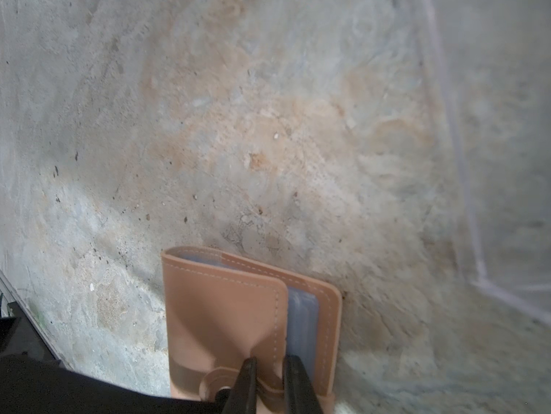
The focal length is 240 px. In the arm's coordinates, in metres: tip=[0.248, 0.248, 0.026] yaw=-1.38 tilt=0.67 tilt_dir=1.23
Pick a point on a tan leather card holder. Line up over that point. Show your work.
Tan leather card holder: at (226, 293)
Spot straight below the gripper: (268, 373)
Gap right in the image: about -0.019 m
Gap up in the image: about 0.027 m
Image right, in the arm's axes = (cos(yaw), sin(yaw)) = (cos(-1.38), sin(-1.38)) = (0.190, -0.982)
Image up, in the arm's axes = (-sin(yaw), cos(yaw)) = (0.982, 0.190)
Move = gap right * image right + gap up * image up = -0.019 * (0.190, -0.982) + 0.027 * (0.982, 0.190) = (0.023, 0.024) m
Goal = tip + move = (0.248, 0.248) + (0.023, 0.024) = (0.271, 0.272) m
Distance to move = sqrt(0.023^2 + 0.024^2) = 0.033 m
Lined up before moving (within 0.02 m)? 0.033 >= 0.02, so no
